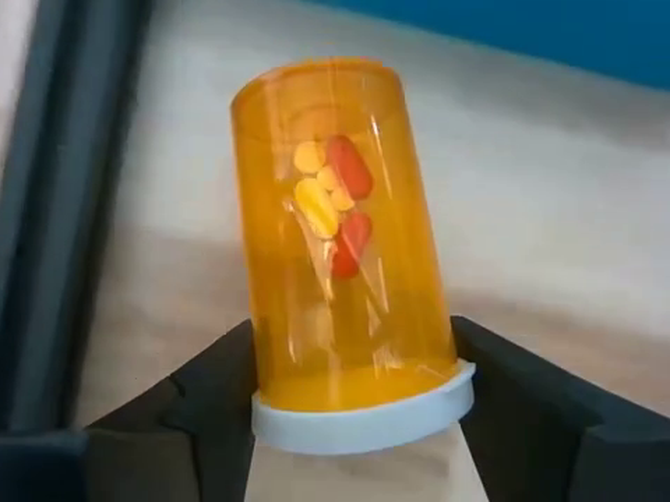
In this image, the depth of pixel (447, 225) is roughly 0.129 meters.
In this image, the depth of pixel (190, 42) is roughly 0.125 meters.
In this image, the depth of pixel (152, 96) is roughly 0.123 meters.
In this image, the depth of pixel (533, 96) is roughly 0.134 meters.
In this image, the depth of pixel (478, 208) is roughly 0.130 meters.
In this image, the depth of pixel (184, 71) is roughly 0.124 meters.
